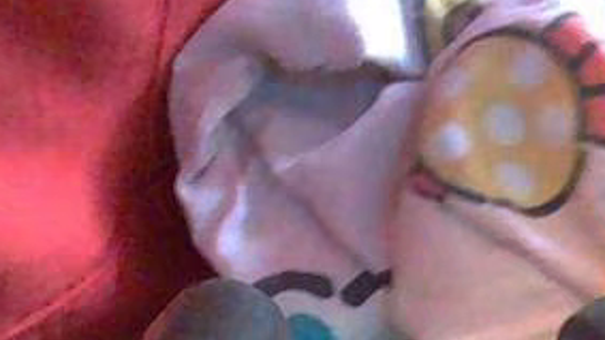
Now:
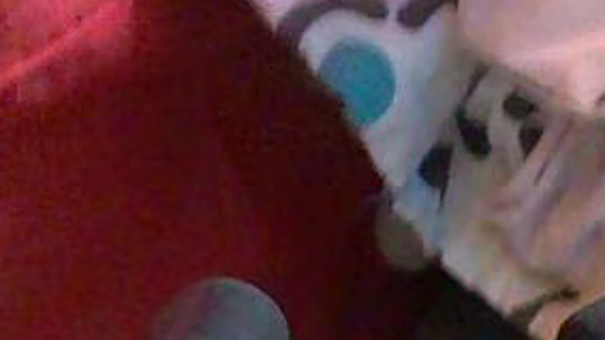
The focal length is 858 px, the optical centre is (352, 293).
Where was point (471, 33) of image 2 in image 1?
[401, 315]
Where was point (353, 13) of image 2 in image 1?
[303, 293]
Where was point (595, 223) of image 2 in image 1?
out of view
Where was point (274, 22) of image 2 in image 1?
hidden
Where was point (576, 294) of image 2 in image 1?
out of view
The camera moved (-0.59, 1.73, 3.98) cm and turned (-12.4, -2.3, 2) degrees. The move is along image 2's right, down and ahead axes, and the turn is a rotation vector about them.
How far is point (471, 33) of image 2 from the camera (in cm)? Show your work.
Same point in image 1: (401, 315)
Lens distortion: small
Without the rotation = (401, 315) rotated by (12.4, 2.3, -2) degrees = (434, 125)
Parallax in y = 125 - 33 = 92 px
Pixels from centre = 125 - 293 = -168 px
Depth = (focal length * move down - pixels from centre * move ahead) / parallax = (858 * 1.73 - (-168) * 3.98) / 92 = (1484.34 - (-668.64)) / 92 = 2152.98 / 92 = 23.4 cm
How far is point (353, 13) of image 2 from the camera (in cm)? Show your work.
Same point in image 1: (303, 293)
Lens distortion: small
Without the rotation = (303, 293) rotated by (12.4, 2.3, -2) degrees = (334, 106)
Parallax in y = 106 - 13 = 93 px
Pixels from centre = 106 - 293 = -187 px
Depth = (focal length * move down - pixels from centre * move ahead) / parallax = (858 * 1.73 - (-187) * 3.98) / 93 = (1484.34 - (-744.26)) / 93 = 2228.6 / 93 = 24.0 cm
